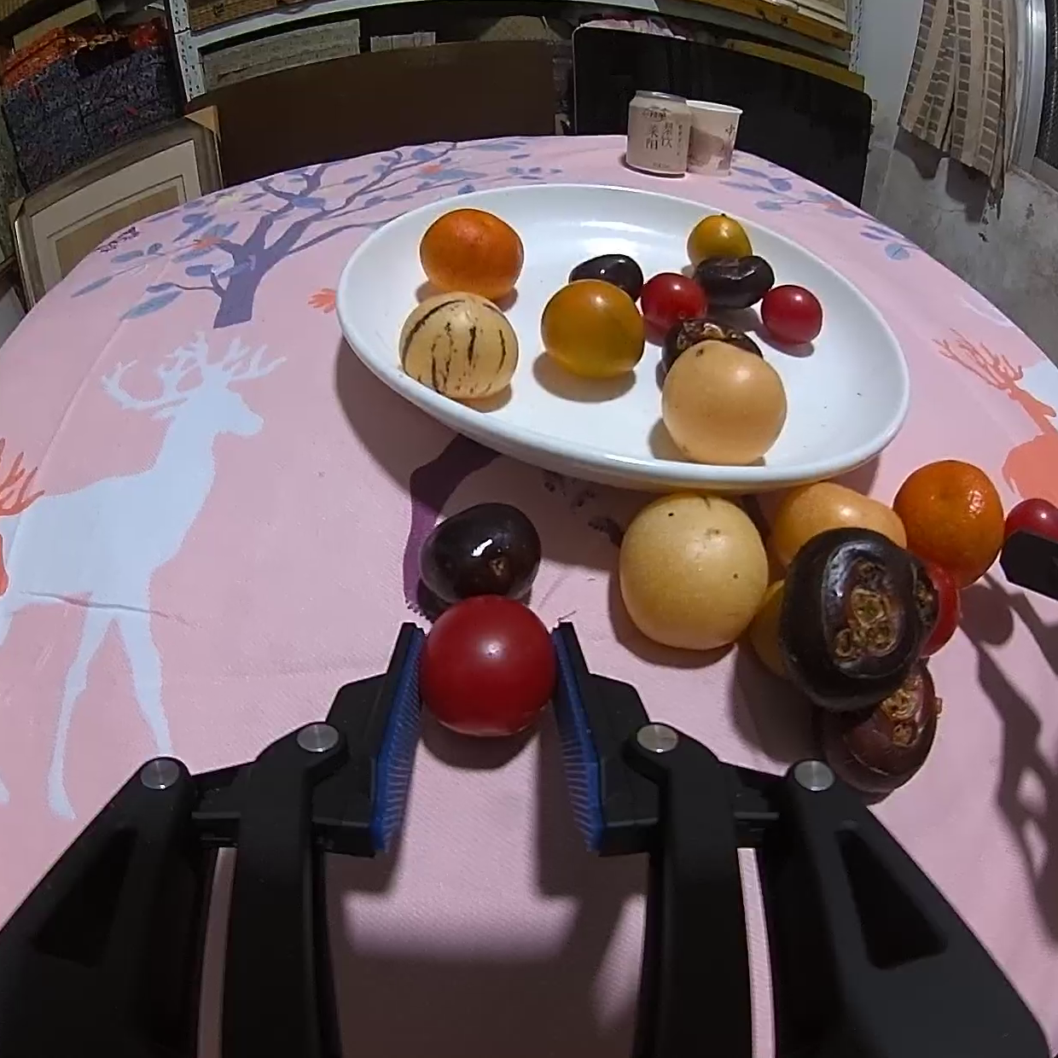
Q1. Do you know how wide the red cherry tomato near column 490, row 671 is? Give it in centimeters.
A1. roughly 3 cm

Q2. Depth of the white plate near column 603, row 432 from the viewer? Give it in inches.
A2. About 7 in from the camera.

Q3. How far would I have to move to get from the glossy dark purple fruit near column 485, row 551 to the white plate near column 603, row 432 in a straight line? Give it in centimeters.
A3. Around 7 cm, point to point.

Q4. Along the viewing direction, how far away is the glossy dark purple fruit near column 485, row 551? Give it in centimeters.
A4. About 13 cm.

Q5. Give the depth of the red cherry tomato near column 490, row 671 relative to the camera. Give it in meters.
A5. I'd say 0.10 m.

